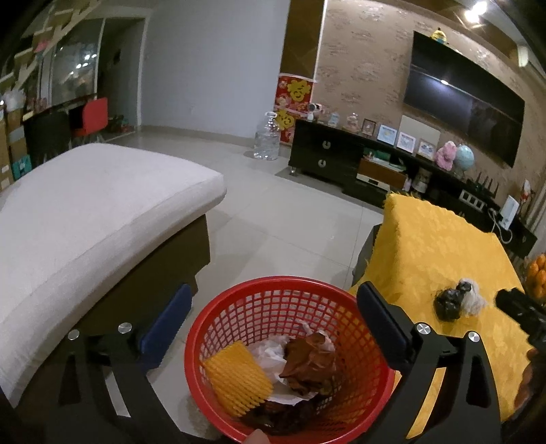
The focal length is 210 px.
Taking the spot at pixel (x=393, y=227) as the closer one, how much farther is the spot at pixel (x=367, y=141), in centimetres? Number only.
Answer:
77.8
Would the spot at pixel (x=209, y=191) be farther from the viewpoint than the spot at pixel (x=161, y=120)? Reply YES or NO.
Answer:
NO.
Is the spot at pixel (x=306, y=184) further away from the camera than the spot at pixel (x=134, y=183)? Reply YES or NO.
Answer:
YES.
How far does the spot at pixel (x=333, y=369) sit from the spot at pixel (x=134, y=183), in centimetres? Number only.
Answer:
46.0
Can you tell how far the spot at pixel (x=333, y=369) is from the camera, in centimetres? Number only.
Answer:
21.1
how far between the spot at pixel (x=393, y=227) and the spot at pixel (x=161, y=120)
Report lengths in centimetres. Number only.
Answer:
319.9
